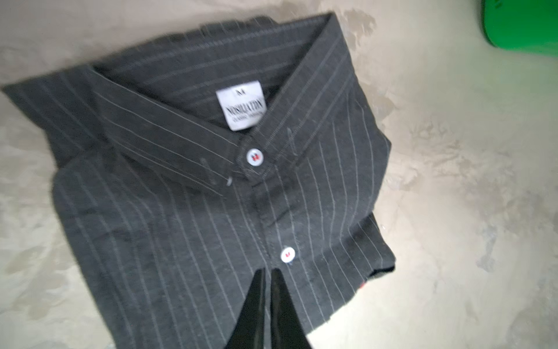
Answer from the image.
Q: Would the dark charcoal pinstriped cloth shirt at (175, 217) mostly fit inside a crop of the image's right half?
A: No
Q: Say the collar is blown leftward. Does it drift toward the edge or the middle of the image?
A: The edge
